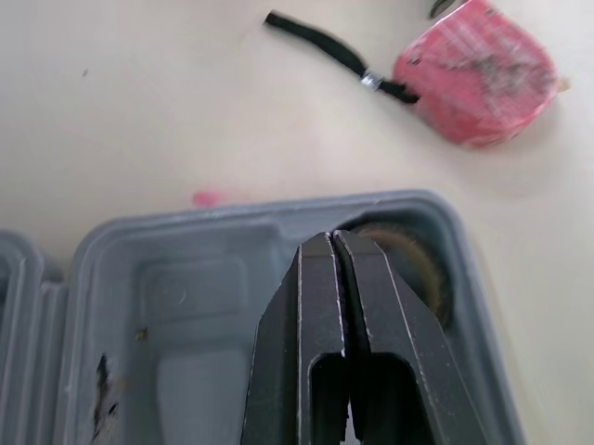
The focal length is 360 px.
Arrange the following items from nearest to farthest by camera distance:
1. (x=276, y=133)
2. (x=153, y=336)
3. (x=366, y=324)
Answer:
(x=366, y=324) < (x=153, y=336) < (x=276, y=133)

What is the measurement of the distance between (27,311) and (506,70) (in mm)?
180

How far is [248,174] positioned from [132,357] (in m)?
0.070

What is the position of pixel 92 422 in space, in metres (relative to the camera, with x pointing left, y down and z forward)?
(0.053, 0.052, 0.093)

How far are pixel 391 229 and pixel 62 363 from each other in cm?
9.9

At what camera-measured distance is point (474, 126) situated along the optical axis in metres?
0.135

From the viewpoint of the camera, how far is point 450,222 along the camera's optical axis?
11.4 centimetres

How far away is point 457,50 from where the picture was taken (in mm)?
144

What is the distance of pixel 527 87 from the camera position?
0.454 feet

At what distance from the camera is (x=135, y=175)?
128 millimetres

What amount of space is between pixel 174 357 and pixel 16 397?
3.8 cm

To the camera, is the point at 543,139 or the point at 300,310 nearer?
the point at 300,310

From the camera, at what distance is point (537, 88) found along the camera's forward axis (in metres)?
0.139

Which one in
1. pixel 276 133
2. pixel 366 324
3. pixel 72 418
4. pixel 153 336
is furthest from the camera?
pixel 276 133

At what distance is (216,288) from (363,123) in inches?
3.28

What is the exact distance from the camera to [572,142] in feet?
0.472

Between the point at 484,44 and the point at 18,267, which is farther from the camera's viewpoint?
the point at 484,44

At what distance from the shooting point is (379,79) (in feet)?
0.491

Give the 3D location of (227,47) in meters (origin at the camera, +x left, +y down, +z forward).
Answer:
(0.029, -0.073, 0.152)

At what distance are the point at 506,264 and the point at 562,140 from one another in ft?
0.201

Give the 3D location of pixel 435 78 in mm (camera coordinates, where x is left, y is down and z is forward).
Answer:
(-53, -55, 139)

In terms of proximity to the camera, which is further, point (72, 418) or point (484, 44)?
point (484, 44)

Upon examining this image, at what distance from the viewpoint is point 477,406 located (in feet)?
0.319
